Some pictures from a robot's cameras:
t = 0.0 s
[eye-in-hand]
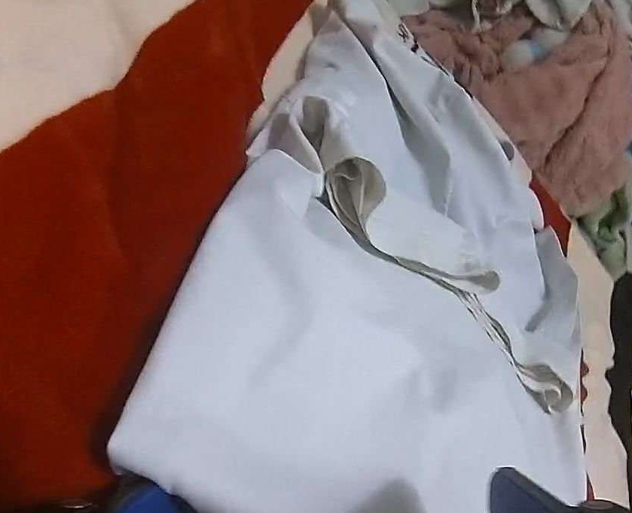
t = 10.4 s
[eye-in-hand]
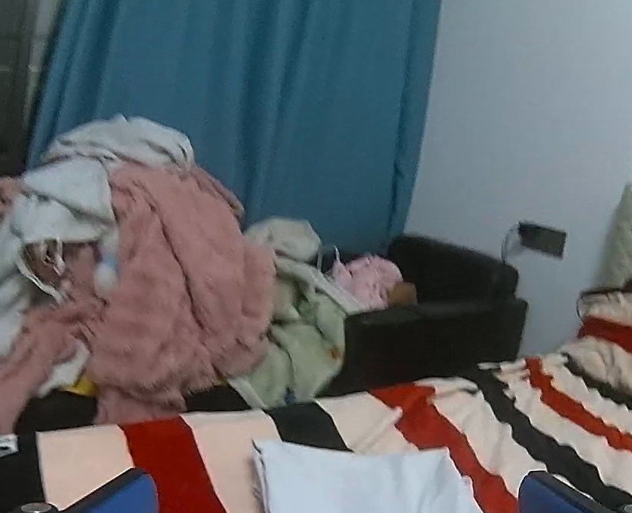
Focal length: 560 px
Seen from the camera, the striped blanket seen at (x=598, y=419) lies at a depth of 97.8 centimeters.
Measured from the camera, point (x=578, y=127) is 162.3 centimeters away.
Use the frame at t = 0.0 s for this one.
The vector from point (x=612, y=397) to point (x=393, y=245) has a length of 44.0 centimeters.
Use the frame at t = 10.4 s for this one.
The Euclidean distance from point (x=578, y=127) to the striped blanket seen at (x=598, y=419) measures 102.1 centimeters.
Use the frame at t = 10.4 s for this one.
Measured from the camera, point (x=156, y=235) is 122.2 centimeters away.
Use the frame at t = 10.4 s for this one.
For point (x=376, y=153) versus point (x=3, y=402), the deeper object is point (x=376, y=153).
